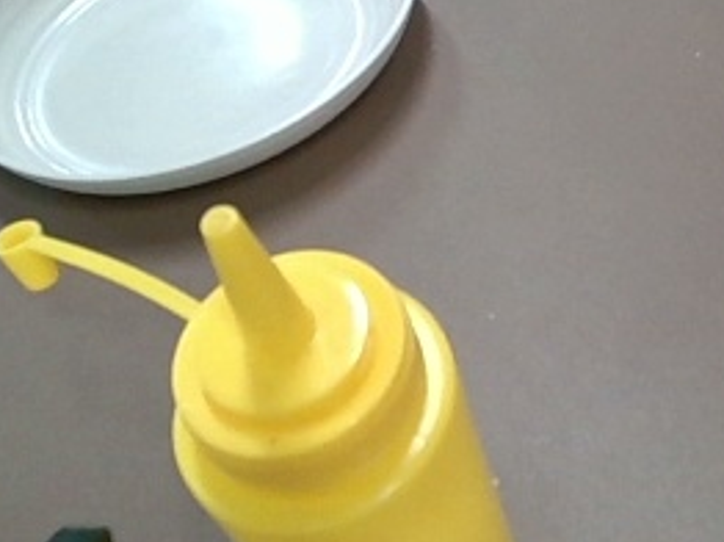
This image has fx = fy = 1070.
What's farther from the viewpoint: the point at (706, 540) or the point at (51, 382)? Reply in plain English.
Seen from the camera, of the point at (706, 540) and the point at (51, 382) the further one is the point at (51, 382).
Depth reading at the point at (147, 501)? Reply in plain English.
The range from the camera to the point at (147, 501) is 34.1 cm.
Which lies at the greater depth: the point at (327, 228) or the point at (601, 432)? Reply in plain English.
In this photo, of the point at (327, 228) and the point at (601, 432), the more distant one is the point at (327, 228).
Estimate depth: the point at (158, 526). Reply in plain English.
In this image, the depth of the point at (158, 526) is roughly 33.4 cm.
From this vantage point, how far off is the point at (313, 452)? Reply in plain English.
Looking through the camera, the point at (313, 452) is about 16.2 cm away.
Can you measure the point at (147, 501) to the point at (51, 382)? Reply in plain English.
From the point at (147, 501) to the point at (51, 382) it is 6.3 cm.
